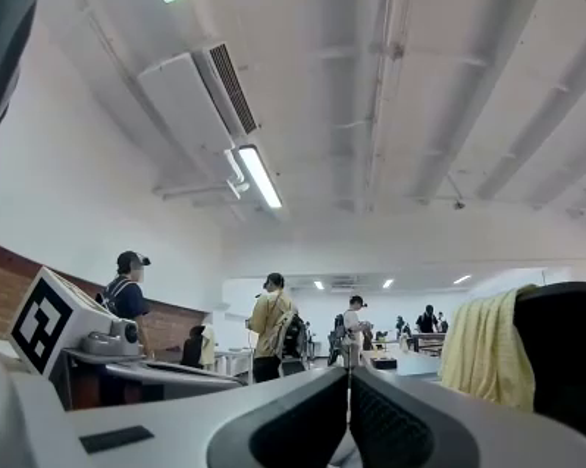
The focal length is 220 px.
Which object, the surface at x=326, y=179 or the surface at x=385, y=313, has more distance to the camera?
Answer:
the surface at x=385, y=313
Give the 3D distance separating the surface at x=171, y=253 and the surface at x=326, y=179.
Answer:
approx. 2.82 m
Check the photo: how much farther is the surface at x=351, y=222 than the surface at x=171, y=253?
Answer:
approx. 0.80 m
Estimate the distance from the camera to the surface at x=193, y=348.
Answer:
approx. 2.41 m
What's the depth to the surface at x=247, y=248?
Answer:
approx. 4.88 m
